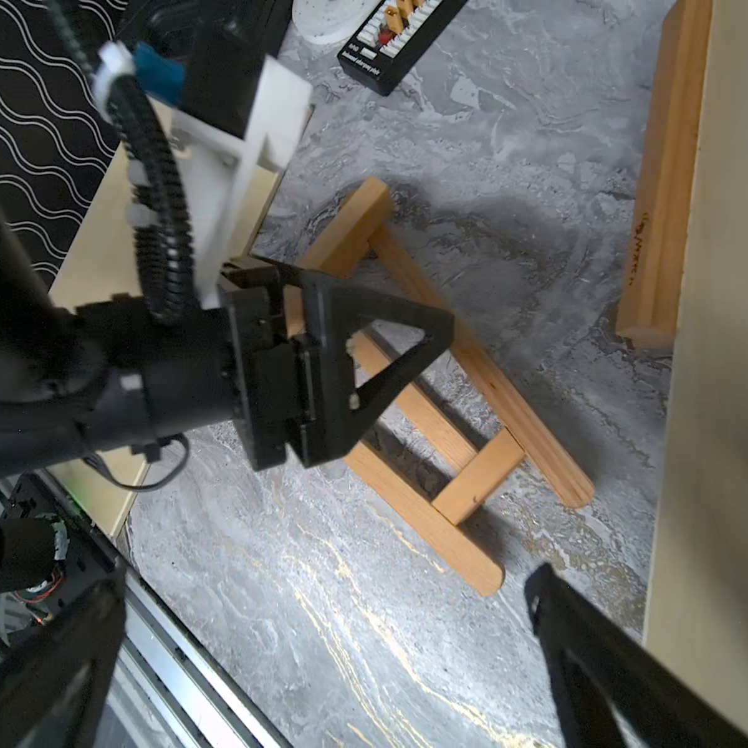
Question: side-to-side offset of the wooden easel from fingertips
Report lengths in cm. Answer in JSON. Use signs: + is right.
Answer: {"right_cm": 1.5}

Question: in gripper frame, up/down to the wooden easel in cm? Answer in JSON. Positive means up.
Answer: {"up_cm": 3.4}

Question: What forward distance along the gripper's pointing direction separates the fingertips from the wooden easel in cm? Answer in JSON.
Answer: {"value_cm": 24.9}

